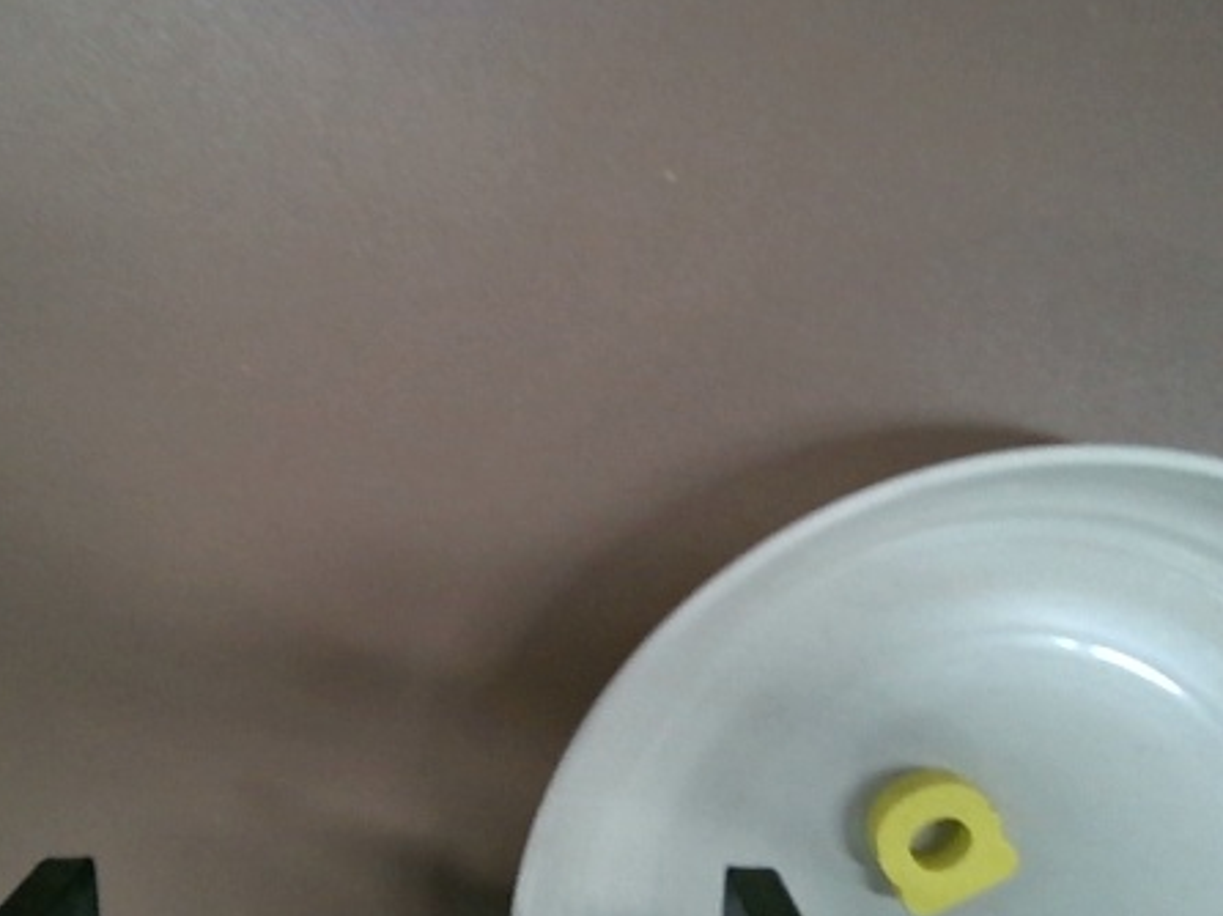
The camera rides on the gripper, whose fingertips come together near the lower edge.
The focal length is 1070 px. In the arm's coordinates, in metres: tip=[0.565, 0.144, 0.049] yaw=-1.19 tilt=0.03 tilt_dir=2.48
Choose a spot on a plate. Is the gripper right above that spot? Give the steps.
Plate: pixel (1114, 634)
Where the gripper would land: (441, 761)
Offset right in the picture ≈ 0.131 m
Offset up in the picture ≈ 0.027 m
Picture right, in the arm's axes = (cos(yaw), sin(yaw)) = (cos(-1.19), sin(-1.19)) = (0.372, -0.928)
Picture up, in the arm's axes = (-sin(yaw), cos(yaw)) = (0.928, 0.372)
Move = offset right × picture right + offset up × picture up = 0.131 × (0.372, -0.928) + 0.027 × (0.928, 0.372) = (0.074, -0.112) m
Goal = tip + move = (0.565, 0.144) + (0.074, -0.112) = (0.639, 0.032) m
Length of the move = √(0.074² + (-0.112)²) = 0.134 m
Lined up (within 0.02 m)? 0.134 ≥ 0.02, so no
